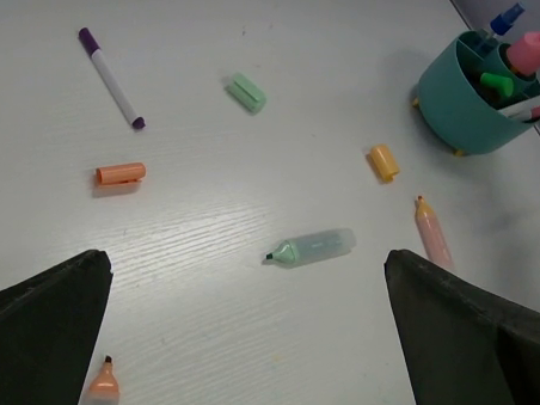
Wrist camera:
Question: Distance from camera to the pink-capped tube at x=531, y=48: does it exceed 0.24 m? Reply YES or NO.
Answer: YES.

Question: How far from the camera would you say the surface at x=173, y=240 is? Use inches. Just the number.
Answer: 16.1

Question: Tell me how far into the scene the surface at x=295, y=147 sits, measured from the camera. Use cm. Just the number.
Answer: 51.6

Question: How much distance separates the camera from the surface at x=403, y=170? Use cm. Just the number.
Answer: 57.1

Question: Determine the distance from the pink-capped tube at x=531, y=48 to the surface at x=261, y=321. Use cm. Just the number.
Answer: 42.8

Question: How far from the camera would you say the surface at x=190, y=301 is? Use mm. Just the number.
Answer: 391

